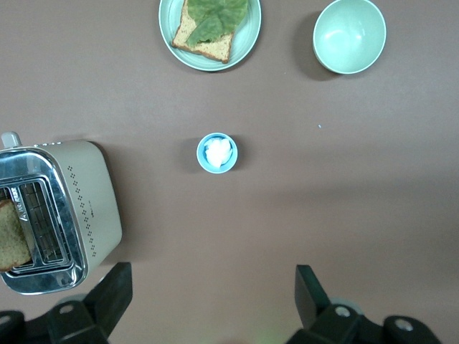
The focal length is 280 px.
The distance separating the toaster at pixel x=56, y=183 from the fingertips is 386 mm.
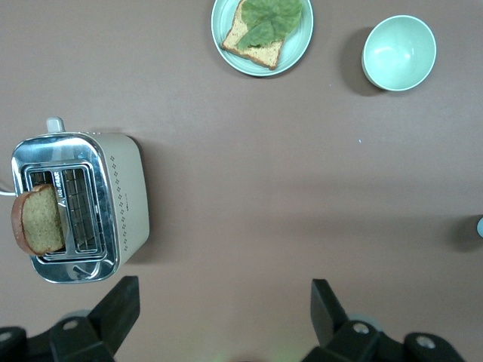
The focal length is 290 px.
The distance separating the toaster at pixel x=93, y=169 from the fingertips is 379 mm.
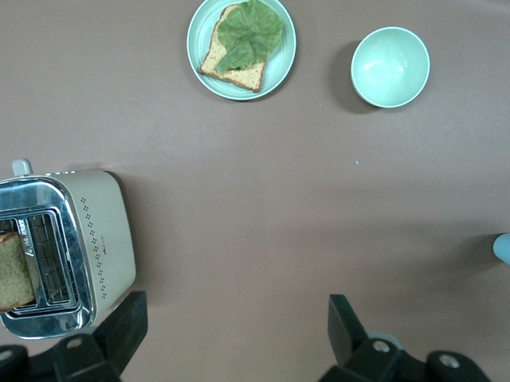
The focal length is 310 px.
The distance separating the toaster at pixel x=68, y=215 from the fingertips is 388 mm.
